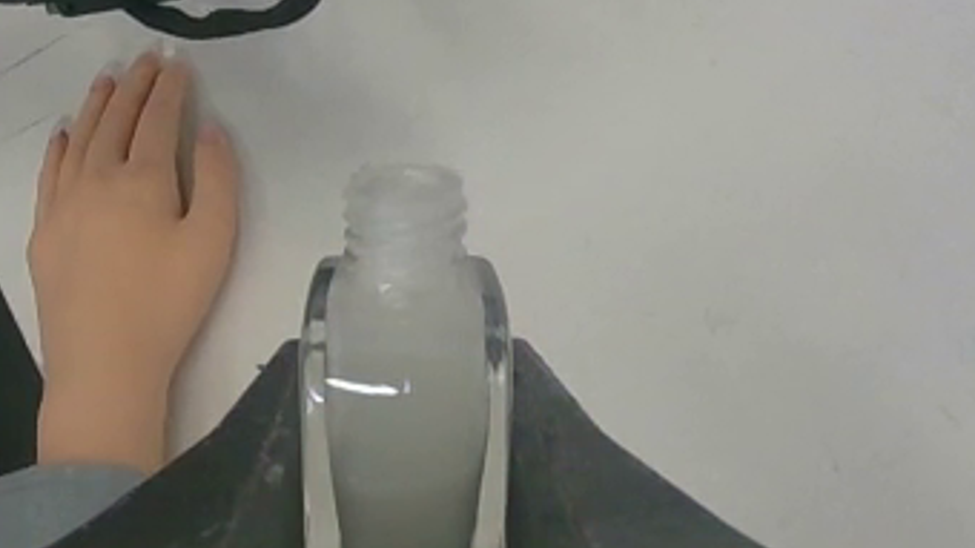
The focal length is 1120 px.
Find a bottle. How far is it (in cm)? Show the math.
Location: (405, 397)
Edges: (325, 385), (486, 385)
Size in pixels = 486 - 325 = 161 px
Real size ≈ 1.6 cm
Depth = focal length × real size / size in pixels = 1120 × 1.6 / 161 = 11.1 cm
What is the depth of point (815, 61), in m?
0.469
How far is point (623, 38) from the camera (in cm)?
49.2
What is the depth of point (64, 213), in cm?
45.5
